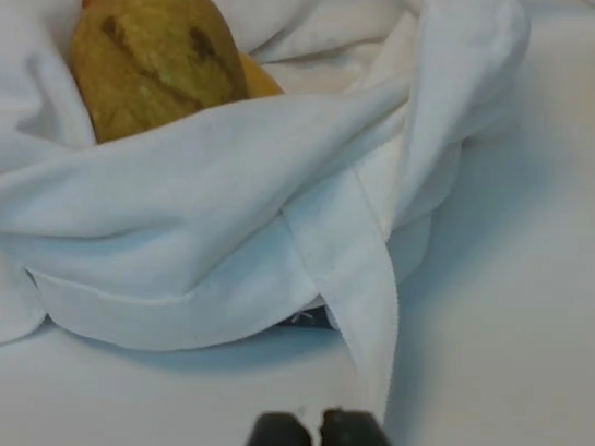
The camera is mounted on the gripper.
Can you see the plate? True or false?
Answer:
False
